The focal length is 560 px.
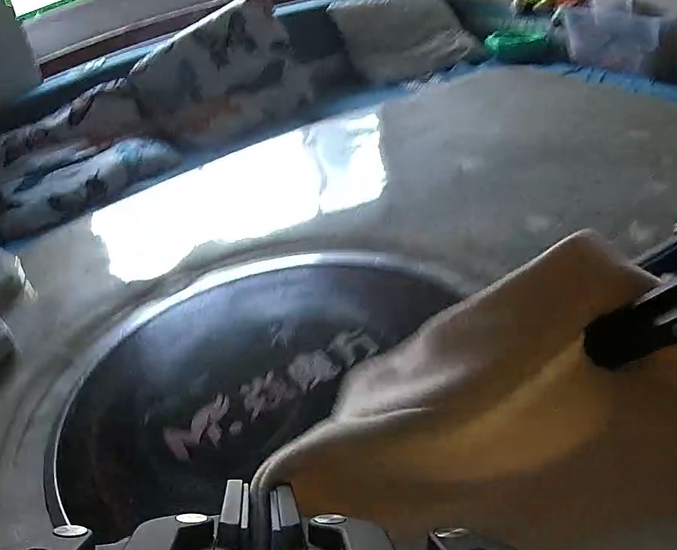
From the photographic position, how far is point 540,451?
0.162m

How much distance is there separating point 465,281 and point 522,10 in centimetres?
239.4

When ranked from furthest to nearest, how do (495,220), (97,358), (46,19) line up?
1. (46,19)
2. (495,220)
3. (97,358)

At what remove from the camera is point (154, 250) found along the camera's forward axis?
1.341ft

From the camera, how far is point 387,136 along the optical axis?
54.6 cm

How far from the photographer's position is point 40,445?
24.5 centimetres

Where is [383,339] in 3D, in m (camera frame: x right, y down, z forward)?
(0.023, 0.032, 0.280)

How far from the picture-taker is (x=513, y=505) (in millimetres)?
153

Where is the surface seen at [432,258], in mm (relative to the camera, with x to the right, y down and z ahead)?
(57, -11, 335)

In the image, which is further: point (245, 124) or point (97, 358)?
point (245, 124)

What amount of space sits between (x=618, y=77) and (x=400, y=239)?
194.3 cm

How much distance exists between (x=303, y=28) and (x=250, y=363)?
2128 mm

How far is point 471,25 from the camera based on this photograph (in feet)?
7.994

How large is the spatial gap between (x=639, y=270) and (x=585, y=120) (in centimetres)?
41.9

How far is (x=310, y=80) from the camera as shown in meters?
2.125

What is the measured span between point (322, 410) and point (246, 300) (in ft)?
0.349

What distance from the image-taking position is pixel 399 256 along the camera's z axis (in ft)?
1.122

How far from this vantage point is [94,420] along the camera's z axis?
0.258m

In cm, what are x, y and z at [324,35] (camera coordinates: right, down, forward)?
(-3.1, -99.9, 217.7)

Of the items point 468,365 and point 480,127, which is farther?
point 480,127

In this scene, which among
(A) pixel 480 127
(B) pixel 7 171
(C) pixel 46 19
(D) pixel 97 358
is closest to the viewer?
(D) pixel 97 358

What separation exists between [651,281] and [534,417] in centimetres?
6.4
